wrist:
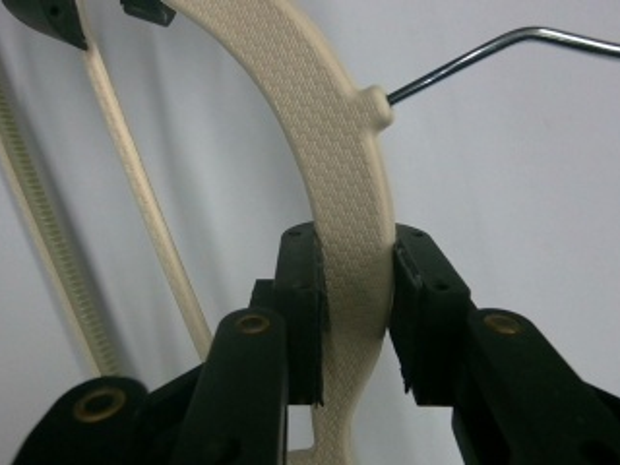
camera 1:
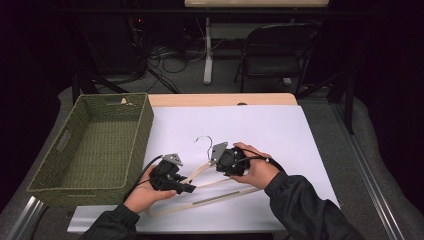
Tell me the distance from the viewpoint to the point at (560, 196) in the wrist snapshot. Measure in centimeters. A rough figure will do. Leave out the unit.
25

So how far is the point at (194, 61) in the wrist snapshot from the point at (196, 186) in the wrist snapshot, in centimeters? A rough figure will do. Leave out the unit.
6

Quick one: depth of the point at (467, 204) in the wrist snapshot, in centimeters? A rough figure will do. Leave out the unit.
22

